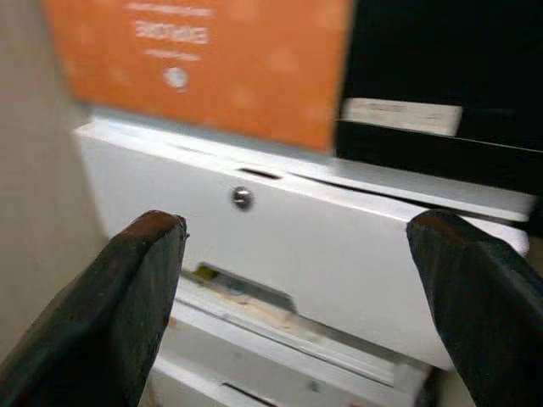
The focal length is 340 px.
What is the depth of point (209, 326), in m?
0.454
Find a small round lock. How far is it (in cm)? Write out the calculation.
Position in the image: (241, 197)
Opposite edges: (233, 189), (250, 207)
Size in pixels = √((250 - 233)² + (207 - 189)²) = 25 px
Physical size ≈ 2.2 cm
Distance from the camera = focal length × physical size / size in pixels = 340 × 2.2 / 25 = 29.9 cm
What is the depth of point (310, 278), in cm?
32.6
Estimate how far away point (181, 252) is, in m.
0.097
